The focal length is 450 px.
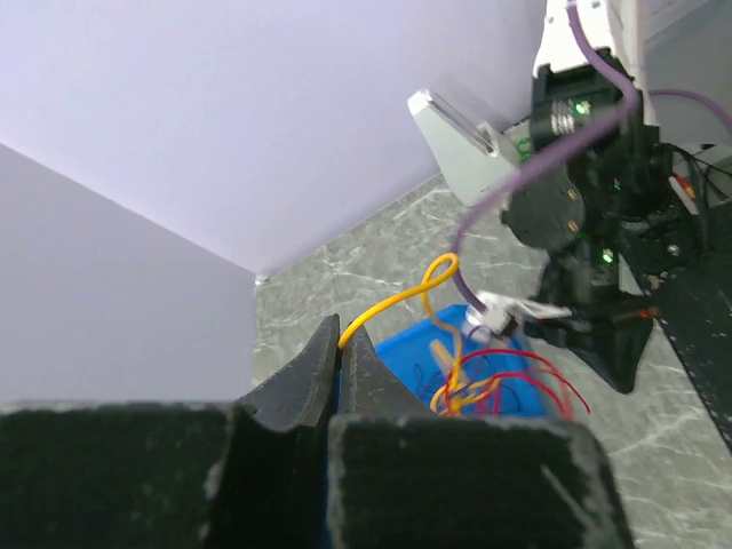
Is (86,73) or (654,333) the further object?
(86,73)

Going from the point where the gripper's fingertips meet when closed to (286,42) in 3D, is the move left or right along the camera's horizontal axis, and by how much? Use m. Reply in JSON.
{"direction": "left", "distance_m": 0.107}

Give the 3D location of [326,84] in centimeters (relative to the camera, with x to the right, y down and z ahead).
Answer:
(-6.0, -30.4, 70.2)

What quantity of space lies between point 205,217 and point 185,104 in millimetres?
257

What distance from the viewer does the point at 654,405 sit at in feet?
1.545

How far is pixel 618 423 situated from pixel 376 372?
19.47 inches

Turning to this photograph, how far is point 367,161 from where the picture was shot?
83.4 cm

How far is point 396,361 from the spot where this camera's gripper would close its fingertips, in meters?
0.491

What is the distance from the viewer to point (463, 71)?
0.708 metres

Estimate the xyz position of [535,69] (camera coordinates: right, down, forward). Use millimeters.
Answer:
(149, -181, 385)

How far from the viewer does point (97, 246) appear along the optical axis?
77.8 centimetres

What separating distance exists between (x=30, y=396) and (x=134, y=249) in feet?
1.029

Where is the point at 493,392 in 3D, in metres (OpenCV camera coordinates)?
(0.167, 0.150, 0.578)

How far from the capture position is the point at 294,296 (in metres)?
0.944

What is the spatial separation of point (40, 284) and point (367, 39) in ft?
2.020

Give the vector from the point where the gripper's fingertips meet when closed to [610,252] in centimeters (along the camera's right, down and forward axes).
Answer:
(21.1, -3.9, 22.2)

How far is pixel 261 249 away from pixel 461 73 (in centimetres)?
55.2

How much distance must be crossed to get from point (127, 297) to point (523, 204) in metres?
0.706

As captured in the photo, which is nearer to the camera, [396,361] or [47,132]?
[396,361]

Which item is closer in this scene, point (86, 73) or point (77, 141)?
point (86, 73)

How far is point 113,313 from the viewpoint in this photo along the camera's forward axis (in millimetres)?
751

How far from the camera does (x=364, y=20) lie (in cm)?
63.1

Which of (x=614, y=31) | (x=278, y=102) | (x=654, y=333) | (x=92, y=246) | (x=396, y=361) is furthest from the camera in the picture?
(x=92, y=246)

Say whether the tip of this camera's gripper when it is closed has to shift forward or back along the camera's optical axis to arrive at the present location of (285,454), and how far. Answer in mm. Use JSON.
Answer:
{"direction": "back", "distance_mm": 104}

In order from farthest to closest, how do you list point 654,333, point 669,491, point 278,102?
1. point 278,102
2. point 654,333
3. point 669,491

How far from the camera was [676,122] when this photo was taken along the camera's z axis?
0.576 metres

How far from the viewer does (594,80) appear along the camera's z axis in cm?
35.6
